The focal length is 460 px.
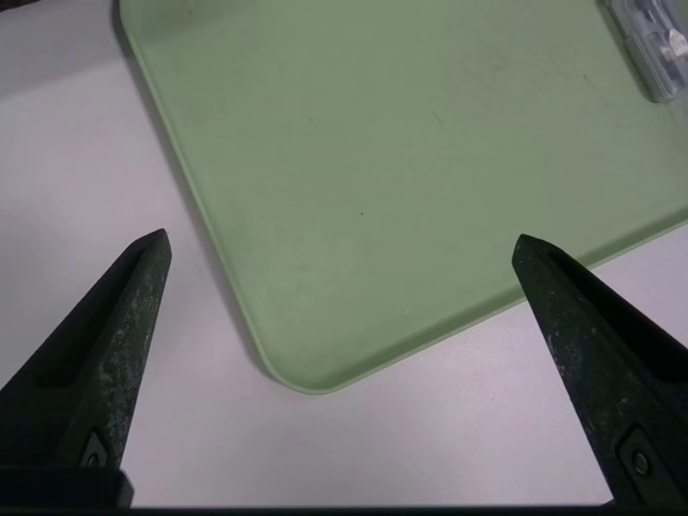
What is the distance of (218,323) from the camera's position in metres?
0.260

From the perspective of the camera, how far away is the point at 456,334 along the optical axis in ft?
0.955

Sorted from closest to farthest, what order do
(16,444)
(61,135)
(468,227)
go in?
(16,444), (61,135), (468,227)

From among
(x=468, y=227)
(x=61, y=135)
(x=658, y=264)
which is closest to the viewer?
(x=61, y=135)

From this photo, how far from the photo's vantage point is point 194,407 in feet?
0.830

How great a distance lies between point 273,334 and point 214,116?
0.434 feet

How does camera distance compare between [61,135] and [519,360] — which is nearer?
[61,135]

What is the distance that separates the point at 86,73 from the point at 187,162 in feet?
0.257

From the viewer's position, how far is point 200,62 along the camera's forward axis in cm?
26.8

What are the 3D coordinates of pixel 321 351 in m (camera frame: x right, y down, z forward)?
(-0.014, 0.055, 0.269)

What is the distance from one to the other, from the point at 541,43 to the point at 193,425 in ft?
1.071

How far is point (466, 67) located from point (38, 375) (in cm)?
30.1

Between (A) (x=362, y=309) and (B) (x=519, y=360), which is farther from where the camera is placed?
(B) (x=519, y=360)

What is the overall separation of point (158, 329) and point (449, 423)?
182 millimetres

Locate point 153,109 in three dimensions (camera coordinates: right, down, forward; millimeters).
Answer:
(-112, -87, 262)

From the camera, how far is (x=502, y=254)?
0.299 m

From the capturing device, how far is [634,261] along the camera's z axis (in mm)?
322

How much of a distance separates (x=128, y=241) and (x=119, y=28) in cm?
12.7

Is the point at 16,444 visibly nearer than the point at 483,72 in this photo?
Yes

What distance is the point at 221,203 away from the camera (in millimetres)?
264

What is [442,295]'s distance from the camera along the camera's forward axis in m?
0.288

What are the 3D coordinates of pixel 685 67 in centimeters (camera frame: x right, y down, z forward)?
(22.5, -12.6, 32.4)

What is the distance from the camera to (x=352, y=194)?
0.922 ft
